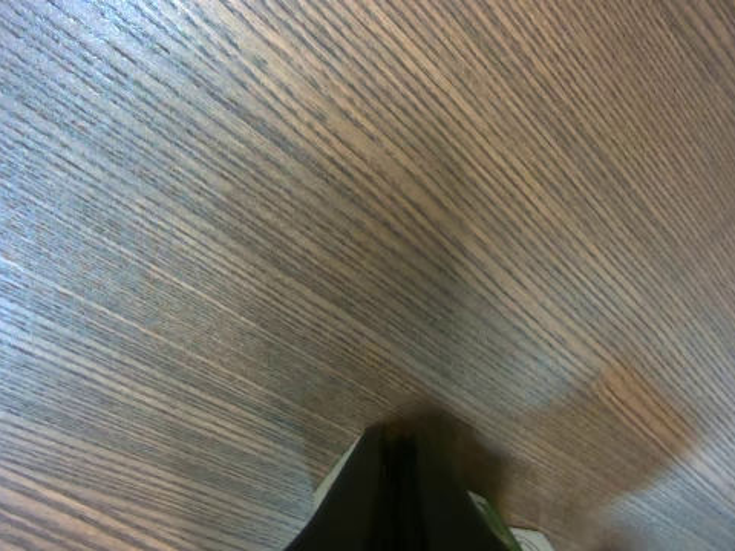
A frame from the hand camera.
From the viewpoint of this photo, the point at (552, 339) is 6.6 in away.
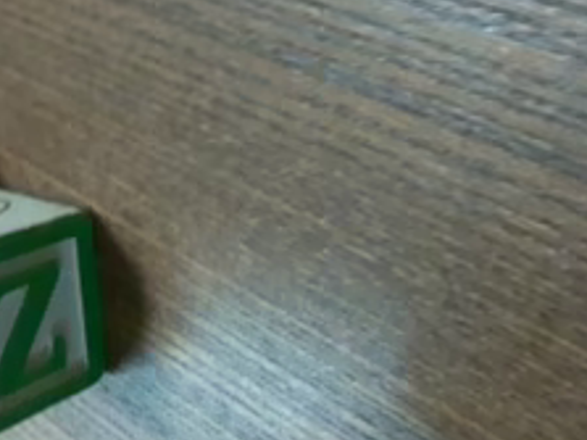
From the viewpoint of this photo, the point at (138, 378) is 5.4 in away.
